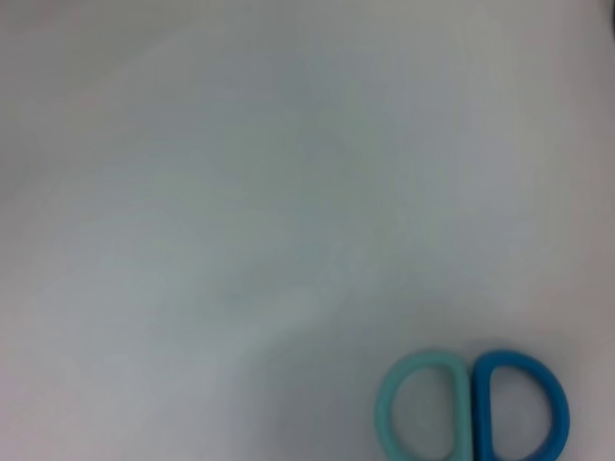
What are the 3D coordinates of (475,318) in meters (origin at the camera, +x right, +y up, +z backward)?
(0.049, -0.025, -0.199)

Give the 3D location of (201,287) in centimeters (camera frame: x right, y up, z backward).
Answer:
(-3.1, -1.7, -20.3)

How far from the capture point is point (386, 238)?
20.3 centimetres

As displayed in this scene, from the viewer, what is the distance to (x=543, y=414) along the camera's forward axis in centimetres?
19.5

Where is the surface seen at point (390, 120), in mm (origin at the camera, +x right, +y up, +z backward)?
(25, 34, -209)

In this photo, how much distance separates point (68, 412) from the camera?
198 mm

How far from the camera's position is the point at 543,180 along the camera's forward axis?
0.673ft

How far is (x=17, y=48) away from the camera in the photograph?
21.7cm

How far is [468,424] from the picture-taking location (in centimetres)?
19.2

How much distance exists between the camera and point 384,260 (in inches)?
7.97

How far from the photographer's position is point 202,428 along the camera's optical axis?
0.20m

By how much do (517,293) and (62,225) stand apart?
0.447 feet

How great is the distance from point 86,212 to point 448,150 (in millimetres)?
111

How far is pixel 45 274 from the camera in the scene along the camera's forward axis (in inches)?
8.05

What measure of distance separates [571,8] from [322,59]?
7.8 centimetres

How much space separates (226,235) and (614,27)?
0.441ft

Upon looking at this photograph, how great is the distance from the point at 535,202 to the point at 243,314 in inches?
3.64

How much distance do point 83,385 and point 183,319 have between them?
0.03 meters
